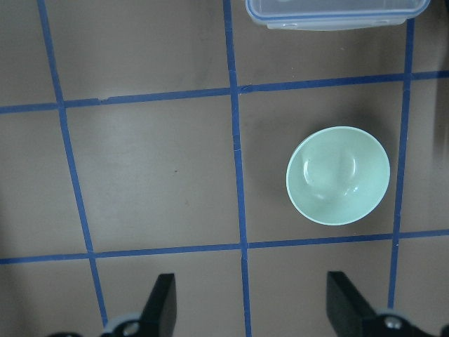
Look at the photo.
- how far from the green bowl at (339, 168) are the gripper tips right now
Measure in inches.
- ~13.8 in
